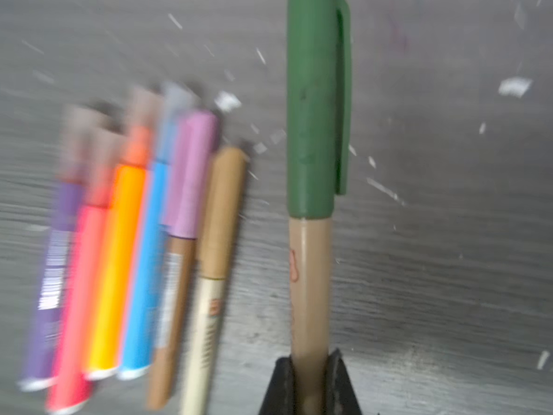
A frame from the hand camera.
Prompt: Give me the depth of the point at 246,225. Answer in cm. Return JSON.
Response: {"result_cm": 16.0}

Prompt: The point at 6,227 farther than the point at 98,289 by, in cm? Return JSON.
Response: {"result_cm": 2.7}

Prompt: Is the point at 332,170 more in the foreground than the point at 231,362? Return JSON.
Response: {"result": true}

